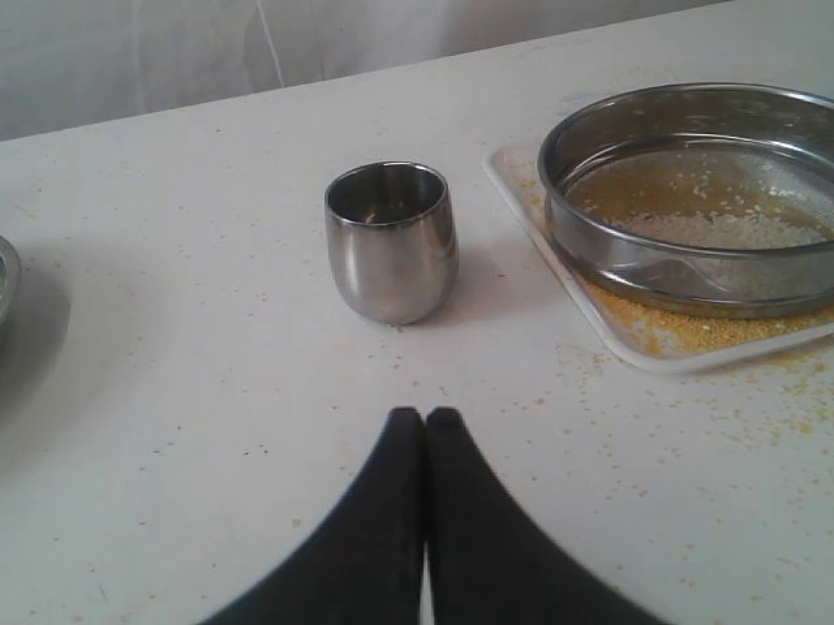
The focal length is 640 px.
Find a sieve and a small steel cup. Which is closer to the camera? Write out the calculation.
Sieve: pixel (697, 195), depth ~ 44.1 cm
Small steel cup: pixel (388, 240), depth ~ 32.1 cm
Compare the depths: 32.1 < 44.1
Closer: small steel cup
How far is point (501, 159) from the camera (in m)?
0.520
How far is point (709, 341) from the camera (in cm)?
33.8
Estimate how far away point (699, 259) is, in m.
0.316
